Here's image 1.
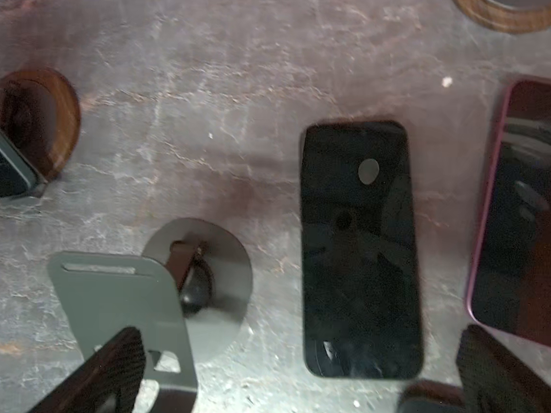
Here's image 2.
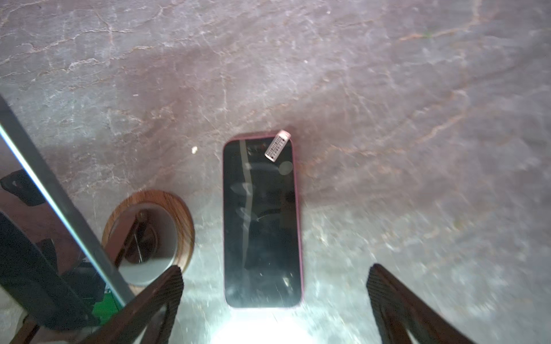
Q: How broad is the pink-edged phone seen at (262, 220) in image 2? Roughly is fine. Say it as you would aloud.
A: seven centimetres
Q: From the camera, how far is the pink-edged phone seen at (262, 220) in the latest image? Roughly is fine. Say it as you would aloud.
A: eighteen centimetres
